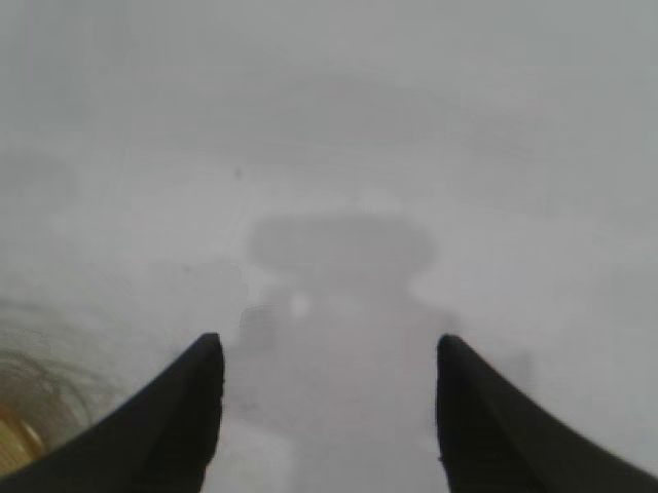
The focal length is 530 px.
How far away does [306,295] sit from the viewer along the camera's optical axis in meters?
0.266

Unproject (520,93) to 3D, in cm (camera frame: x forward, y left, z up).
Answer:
(28.1, -10.0, 7.5)

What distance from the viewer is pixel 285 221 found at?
0.892 ft

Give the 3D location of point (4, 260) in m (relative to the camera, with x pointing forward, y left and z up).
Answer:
(0.269, 0.166, -0.013)

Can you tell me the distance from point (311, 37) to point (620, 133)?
0.171 m

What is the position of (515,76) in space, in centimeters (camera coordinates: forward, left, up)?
(28.3, -9.8, 8.5)

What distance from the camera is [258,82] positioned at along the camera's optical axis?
11.16 inches

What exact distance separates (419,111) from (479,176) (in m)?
0.046

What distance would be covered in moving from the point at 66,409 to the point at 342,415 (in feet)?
0.441

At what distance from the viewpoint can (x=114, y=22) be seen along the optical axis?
289 mm

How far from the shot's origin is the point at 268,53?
11.26 inches

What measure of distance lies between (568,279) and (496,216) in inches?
1.86

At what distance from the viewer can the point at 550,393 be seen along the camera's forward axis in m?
0.258

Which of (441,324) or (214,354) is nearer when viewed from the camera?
(214,354)

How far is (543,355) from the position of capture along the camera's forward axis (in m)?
0.261

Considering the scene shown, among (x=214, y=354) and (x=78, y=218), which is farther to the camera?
(x=78, y=218)

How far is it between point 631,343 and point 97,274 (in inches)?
10.54

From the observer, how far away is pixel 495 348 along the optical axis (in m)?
0.261

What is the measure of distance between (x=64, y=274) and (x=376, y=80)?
19.0 centimetres

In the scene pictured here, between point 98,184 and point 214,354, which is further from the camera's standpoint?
point 98,184

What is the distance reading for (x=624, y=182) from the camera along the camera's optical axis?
273mm
